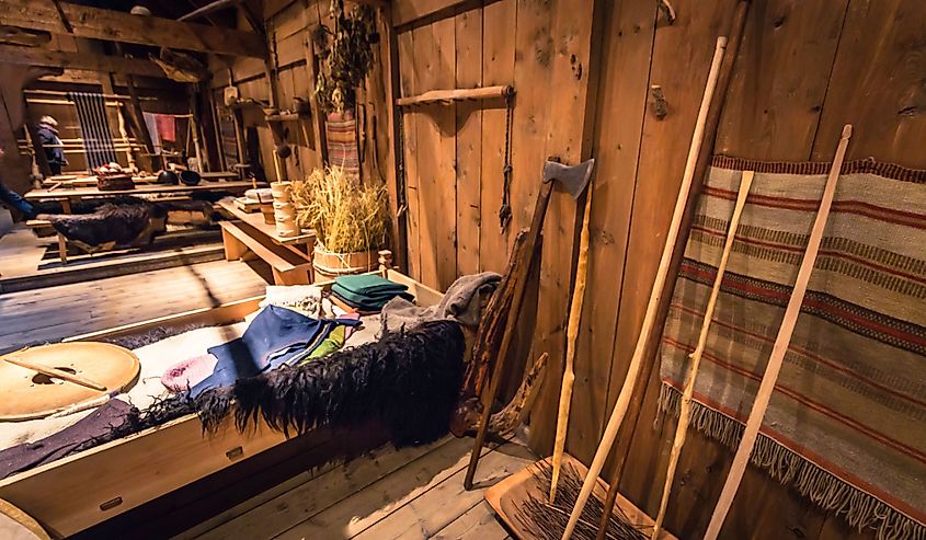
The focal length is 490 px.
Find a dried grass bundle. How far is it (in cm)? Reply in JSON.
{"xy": [342, 210], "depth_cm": 253.7}
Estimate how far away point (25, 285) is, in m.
3.442
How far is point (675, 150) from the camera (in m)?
1.355
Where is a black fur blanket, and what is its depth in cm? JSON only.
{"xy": [340, 392], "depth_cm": 166.2}
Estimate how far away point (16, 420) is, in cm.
146.9
